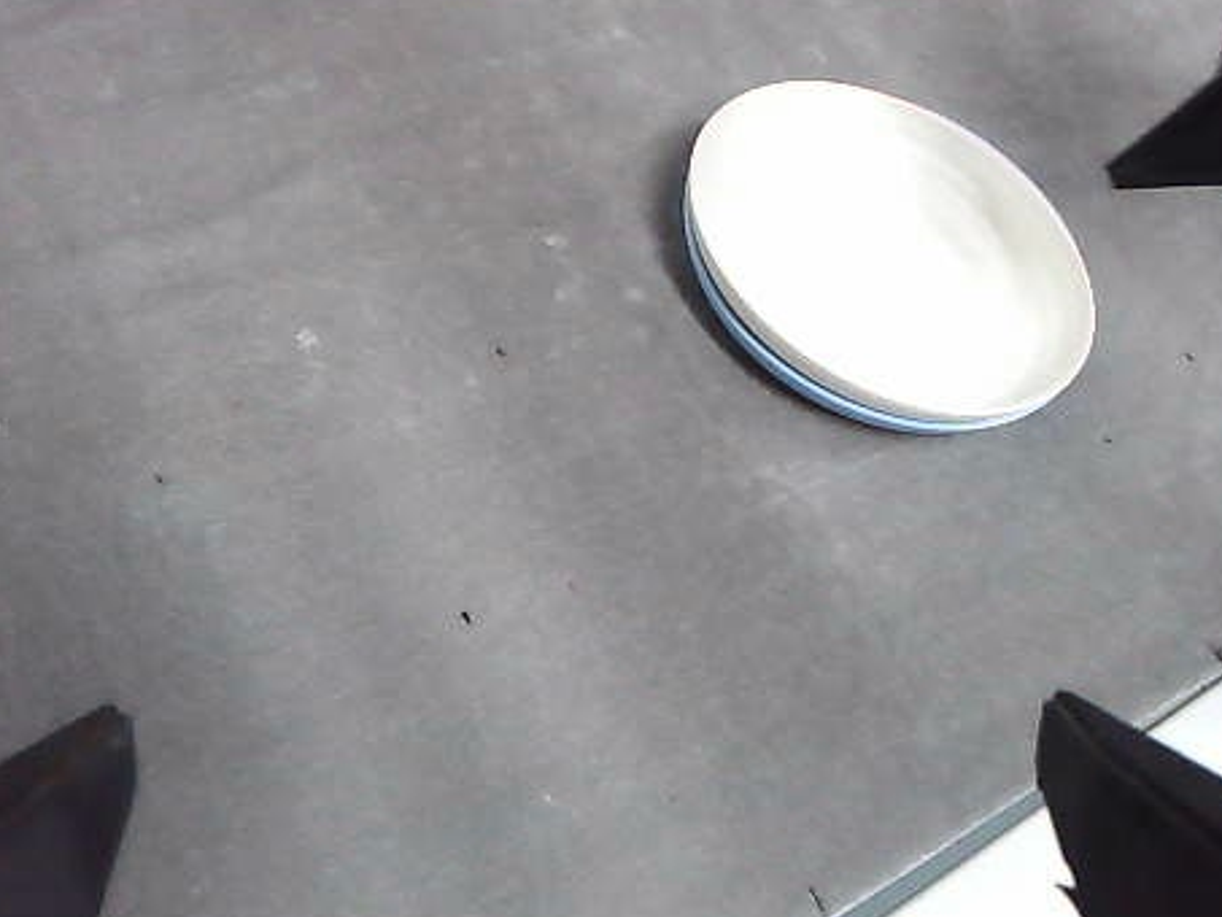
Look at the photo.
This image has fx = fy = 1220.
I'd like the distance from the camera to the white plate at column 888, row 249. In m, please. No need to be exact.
0.59 meters.
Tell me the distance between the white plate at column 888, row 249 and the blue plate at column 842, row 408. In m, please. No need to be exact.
0.11 meters.
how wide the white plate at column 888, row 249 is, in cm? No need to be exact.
20 centimeters.
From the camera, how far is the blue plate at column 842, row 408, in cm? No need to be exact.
52 centimeters.
